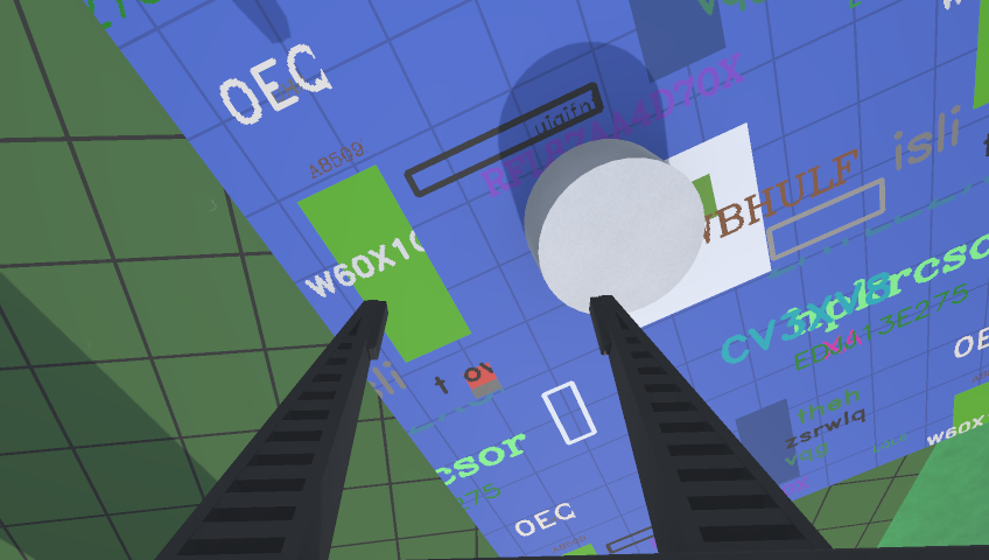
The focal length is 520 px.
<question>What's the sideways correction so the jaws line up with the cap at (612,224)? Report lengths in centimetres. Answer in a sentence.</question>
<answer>With respect to the gripper tips, the lateral displacement of the cap at (612,224) is 3.5 cm right.</answer>
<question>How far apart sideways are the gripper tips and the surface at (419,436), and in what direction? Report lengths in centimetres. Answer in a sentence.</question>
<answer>Seen from the wrist camera, the surface at (419,436) is offset from the fingertips by 2.7 cm left.</answer>
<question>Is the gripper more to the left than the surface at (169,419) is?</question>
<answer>no</answer>
